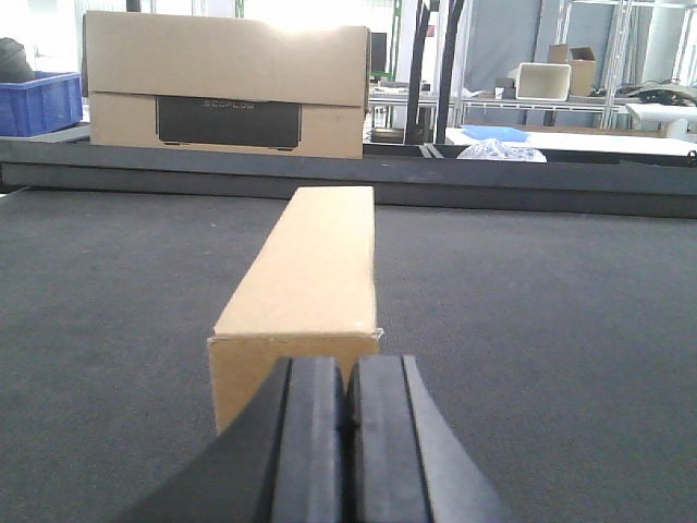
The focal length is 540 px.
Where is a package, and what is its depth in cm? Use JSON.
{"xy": [310, 274], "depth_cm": 21.5}
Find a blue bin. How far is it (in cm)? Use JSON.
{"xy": [38, 104], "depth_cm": 155.0}
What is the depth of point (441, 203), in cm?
93.4
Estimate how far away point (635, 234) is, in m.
0.820
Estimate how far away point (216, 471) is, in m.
0.079
